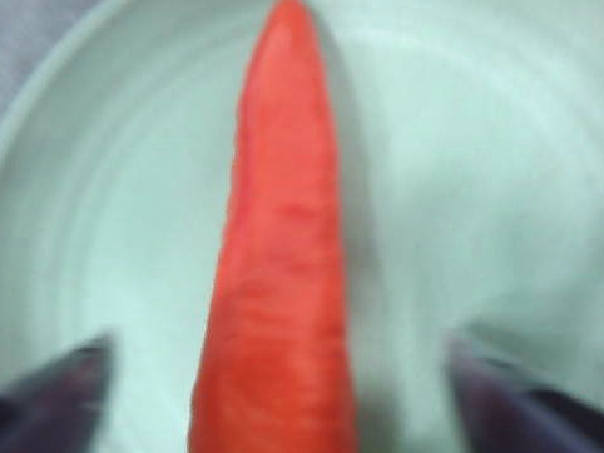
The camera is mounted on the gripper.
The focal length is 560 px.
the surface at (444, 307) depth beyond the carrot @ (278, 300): 2.8 centimetres
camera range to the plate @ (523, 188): 15.5 centimetres
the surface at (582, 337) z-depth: 14.3 centimetres
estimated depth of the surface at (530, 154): 15.6 centimetres
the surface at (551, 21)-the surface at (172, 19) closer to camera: the surface at (551, 21)
